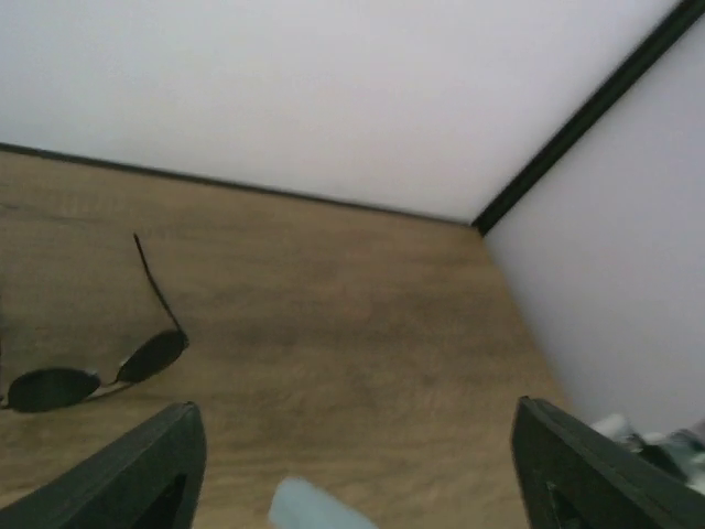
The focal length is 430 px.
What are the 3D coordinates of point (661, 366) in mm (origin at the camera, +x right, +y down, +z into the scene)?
(425, 137, 596)

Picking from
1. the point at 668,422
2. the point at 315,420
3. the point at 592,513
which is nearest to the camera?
the point at 592,513

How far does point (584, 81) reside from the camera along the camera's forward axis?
66.7 centimetres

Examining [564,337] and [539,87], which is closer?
[539,87]

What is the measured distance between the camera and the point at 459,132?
687 millimetres

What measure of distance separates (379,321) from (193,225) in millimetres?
271

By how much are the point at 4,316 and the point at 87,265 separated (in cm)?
8.7

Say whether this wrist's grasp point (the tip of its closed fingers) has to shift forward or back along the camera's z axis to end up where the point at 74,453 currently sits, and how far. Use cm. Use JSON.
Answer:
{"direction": "forward", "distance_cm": 24.9}

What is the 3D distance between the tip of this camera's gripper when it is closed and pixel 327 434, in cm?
38.5

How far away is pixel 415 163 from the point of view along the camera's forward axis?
28.25 inches

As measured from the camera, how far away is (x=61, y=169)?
502mm

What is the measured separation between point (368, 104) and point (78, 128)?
0.370 metres

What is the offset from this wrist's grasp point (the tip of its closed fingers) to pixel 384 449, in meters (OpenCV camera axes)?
(0.030, 0.164, 0.377)

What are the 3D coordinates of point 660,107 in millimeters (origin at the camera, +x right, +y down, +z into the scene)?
(446, -236, 627)

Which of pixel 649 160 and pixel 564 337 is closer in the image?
pixel 649 160

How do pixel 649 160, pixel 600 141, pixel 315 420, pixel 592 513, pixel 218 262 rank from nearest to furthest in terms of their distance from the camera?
pixel 592 513
pixel 315 420
pixel 218 262
pixel 649 160
pixel 600 141

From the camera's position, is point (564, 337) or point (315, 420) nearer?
point (315, 420)

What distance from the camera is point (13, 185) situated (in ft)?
1.517

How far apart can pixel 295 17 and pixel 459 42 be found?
8.57 inches

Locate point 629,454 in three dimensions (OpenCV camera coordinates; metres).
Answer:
(0.042, 0.029, 0.065)

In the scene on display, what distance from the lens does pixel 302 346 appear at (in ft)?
1.656

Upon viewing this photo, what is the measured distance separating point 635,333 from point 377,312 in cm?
38.5

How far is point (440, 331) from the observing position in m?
0.626

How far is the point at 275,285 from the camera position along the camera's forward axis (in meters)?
0.542

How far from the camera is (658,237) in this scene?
0.614m

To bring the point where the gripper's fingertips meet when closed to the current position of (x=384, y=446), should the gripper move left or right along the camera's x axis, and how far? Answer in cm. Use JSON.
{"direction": "right", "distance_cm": 3.0}

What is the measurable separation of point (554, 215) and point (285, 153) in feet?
1.578
